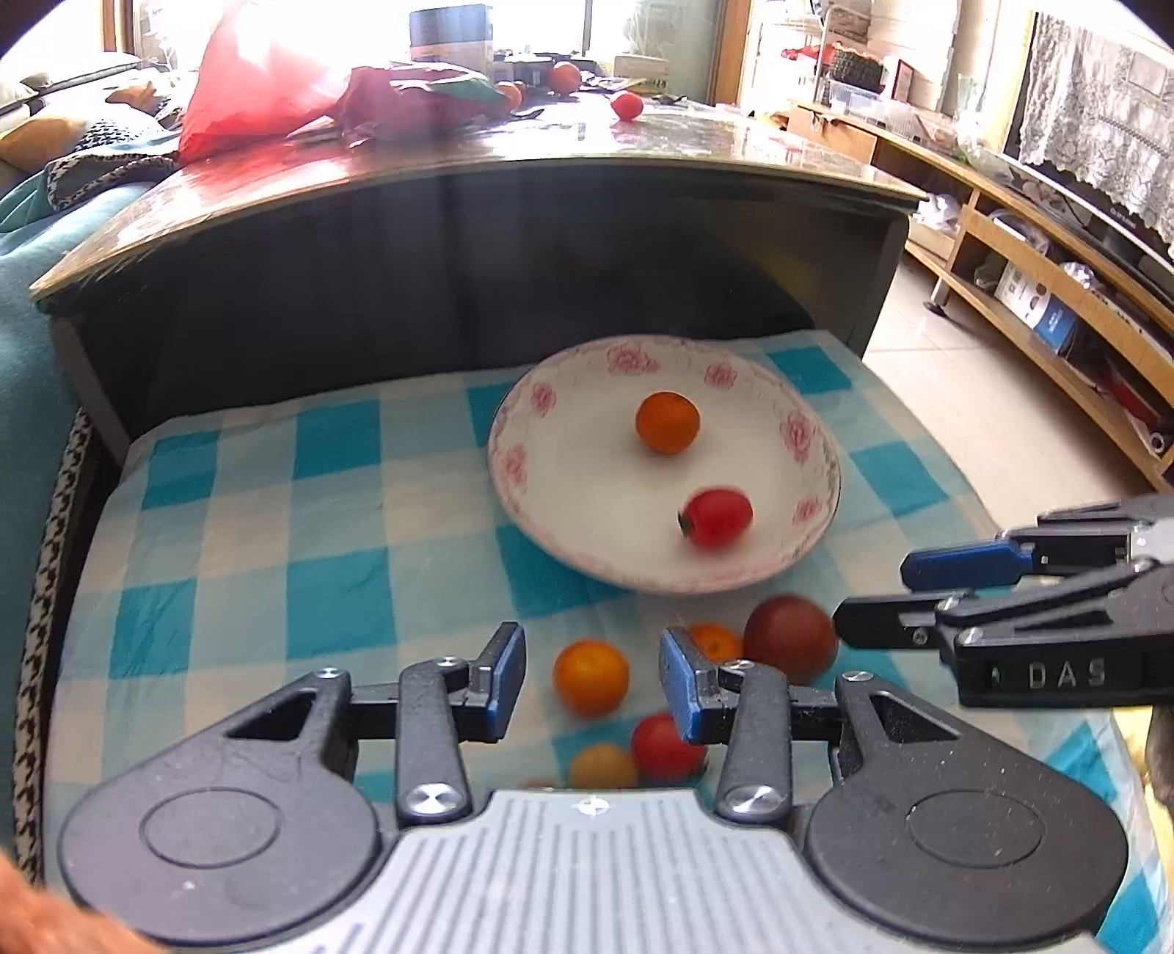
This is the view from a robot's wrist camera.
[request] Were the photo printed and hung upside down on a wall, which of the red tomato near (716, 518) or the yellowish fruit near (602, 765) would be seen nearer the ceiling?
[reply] The yellowish fruit
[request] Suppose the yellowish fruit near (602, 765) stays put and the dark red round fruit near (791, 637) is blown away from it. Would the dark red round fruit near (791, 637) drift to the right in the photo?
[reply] Yes
